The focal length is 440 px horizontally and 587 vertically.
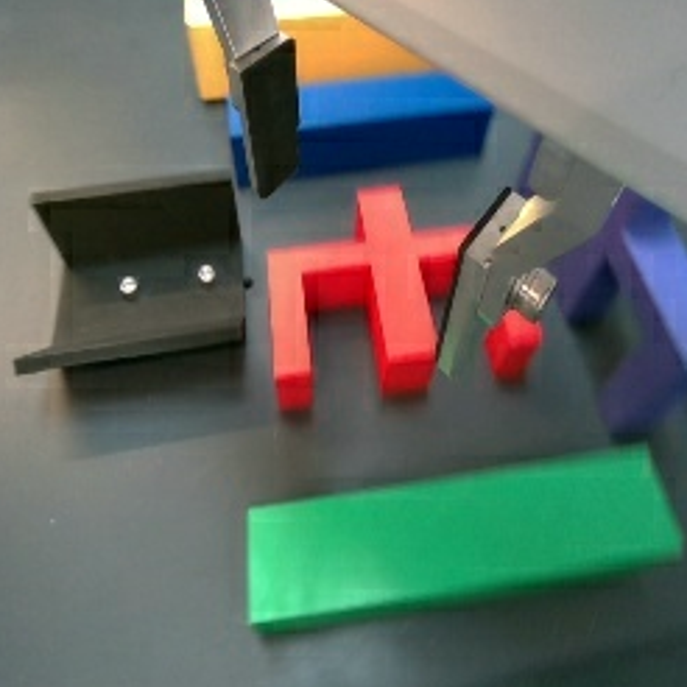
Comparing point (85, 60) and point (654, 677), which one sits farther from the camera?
point (85, 60)

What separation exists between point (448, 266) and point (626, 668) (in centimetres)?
18.5

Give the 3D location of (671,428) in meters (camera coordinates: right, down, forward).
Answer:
(0.201, 0.039, 0.269)

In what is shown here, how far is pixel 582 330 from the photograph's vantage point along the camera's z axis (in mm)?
295

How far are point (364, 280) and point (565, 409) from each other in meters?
0.138

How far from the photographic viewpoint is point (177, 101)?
37.1 cm

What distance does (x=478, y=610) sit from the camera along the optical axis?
223 millimetres

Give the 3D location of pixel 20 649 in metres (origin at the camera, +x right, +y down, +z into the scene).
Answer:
(-0.155, 0.111, 0.205)

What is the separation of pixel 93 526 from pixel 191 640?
0.236 ft

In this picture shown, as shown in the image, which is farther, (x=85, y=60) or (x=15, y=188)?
(x=85, y=60)

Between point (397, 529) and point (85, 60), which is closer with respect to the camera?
point (397, 529)

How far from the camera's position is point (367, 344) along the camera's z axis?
0.928ft

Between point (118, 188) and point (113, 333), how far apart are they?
6.8 centimetres

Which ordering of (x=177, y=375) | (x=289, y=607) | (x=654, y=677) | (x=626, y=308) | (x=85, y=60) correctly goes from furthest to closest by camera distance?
1. (x=85, y=60)
2. (x=626, y=308)
3. (x=177, y=375)
4. (x=654, y=677)
5. (x=289, y=607)

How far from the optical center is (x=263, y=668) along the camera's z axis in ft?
0.680

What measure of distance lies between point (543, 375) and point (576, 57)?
9.67 inches

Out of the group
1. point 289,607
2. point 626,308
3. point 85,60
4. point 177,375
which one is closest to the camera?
point 289,607

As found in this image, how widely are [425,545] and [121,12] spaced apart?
0.464 meters

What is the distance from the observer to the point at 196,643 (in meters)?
0.210

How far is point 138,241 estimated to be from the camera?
0.287 m

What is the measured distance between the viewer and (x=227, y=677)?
0.673ft

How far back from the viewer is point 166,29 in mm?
415

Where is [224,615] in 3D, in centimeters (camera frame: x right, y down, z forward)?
(-5.9, 10.2, 21.6)
